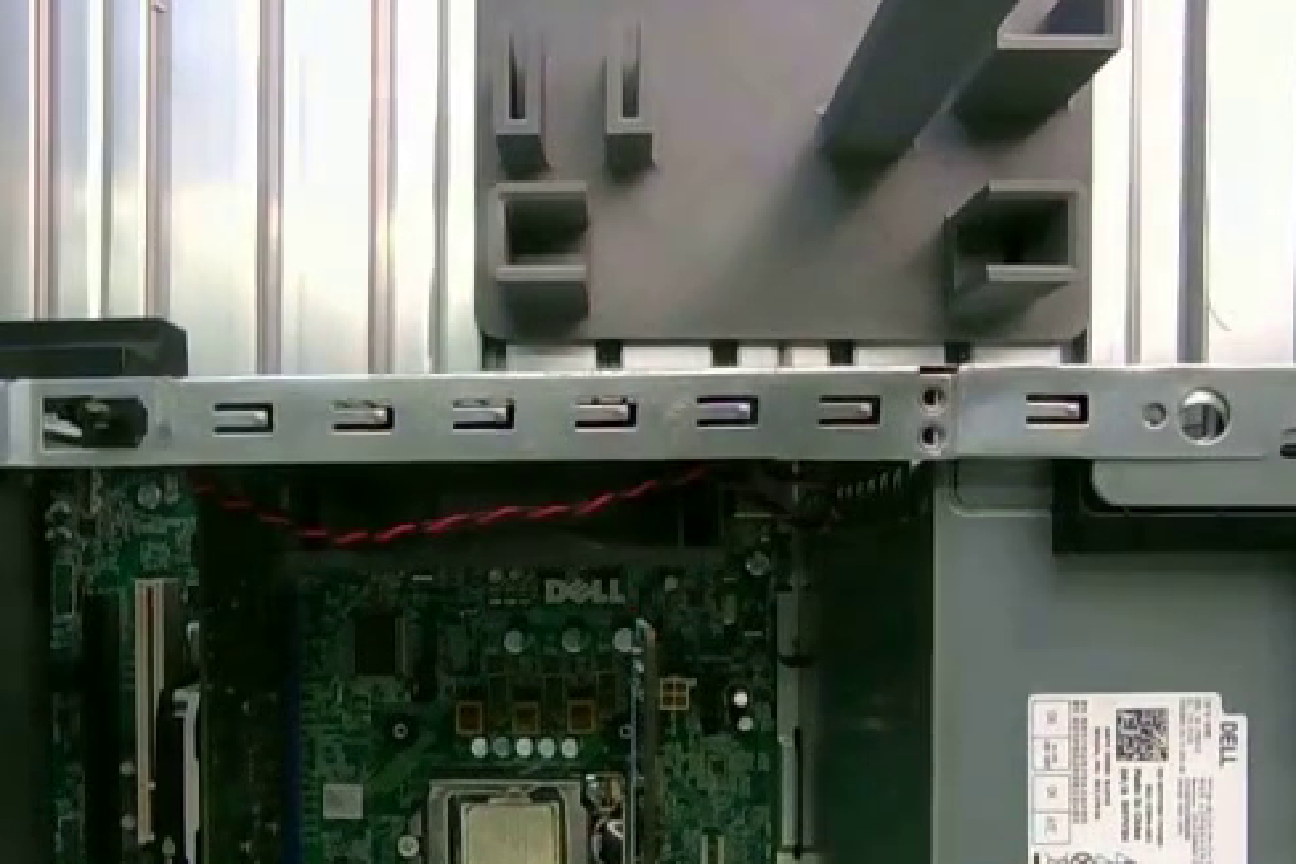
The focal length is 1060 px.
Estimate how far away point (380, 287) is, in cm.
36.1
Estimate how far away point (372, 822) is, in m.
0.349
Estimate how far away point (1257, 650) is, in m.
0.202
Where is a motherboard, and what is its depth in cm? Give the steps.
Position in the image: (348, 769)
Endpoints: (55, 823), (776, 827)
Span in the image = √((776 - 55)² + (827 - 823)²) = 721 px
Actual span ≈ 24.2 cm
Distance from the camera = focal length × actual span / span in the image = 1060 × 24.2 / 721 = 35.6 cm
